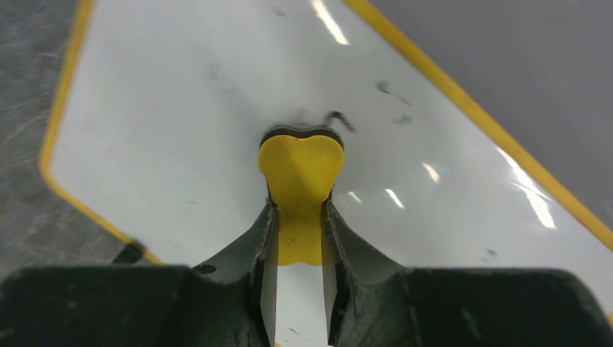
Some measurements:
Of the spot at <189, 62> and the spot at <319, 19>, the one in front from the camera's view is the spot at <319, 19>.
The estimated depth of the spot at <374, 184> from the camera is 14.6 cm.
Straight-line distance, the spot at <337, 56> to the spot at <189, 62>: 6.9 cm.
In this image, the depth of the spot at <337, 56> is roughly 12.4 cm.
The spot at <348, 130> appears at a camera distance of 13.8 cm.
